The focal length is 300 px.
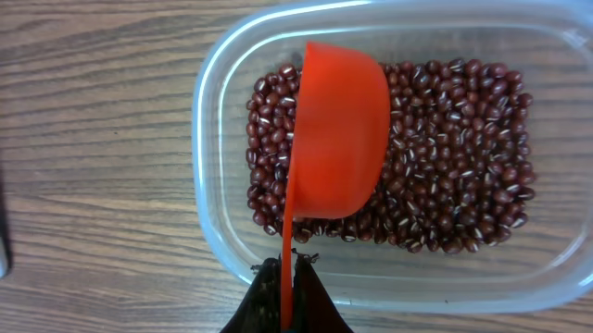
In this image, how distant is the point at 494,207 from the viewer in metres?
0.140

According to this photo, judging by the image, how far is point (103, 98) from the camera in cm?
19.7

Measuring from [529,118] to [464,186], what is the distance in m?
0.067

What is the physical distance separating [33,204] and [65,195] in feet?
0.088

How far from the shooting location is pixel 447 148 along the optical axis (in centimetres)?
15.3

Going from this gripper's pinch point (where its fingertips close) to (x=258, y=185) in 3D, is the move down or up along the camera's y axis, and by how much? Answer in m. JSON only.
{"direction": "up", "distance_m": 0.025}

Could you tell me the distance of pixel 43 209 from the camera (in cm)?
21.3

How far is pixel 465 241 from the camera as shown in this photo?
0.452 ft

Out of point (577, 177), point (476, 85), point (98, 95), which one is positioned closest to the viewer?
point (476, 85)

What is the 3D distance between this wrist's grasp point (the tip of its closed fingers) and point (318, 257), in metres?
0.103

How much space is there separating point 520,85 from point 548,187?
75 millimetres

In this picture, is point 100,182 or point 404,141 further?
point 100,182

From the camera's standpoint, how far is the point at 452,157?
15.2 cm

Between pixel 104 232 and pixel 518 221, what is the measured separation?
0.248 m

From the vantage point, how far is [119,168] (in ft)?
0.663

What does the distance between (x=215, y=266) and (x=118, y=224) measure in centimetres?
7.4

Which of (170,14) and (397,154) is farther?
(170,14)

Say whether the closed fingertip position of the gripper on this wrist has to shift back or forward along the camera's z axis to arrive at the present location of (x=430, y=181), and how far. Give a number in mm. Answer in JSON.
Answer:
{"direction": "forward", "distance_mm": 57}

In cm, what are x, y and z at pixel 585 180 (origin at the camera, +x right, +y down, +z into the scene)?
(16.6, 0.9, 17.0)

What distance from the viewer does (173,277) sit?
0.207 metres

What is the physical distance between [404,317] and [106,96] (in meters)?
0.242

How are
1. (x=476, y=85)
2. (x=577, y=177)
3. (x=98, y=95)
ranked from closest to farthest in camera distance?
(x=476, y=85), (x=577, y=177), (x=98, y=95)

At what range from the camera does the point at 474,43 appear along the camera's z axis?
0.552ft

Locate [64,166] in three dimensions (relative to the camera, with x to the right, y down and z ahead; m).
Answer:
(-0.159, 0.001, 0.207)

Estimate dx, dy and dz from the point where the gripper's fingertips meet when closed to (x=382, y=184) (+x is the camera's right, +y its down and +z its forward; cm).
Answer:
(4.7, -2.5, 6.3)

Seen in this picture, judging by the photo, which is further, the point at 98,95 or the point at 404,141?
the point at 98,95

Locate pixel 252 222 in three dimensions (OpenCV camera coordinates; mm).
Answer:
(-27, 37, 196)
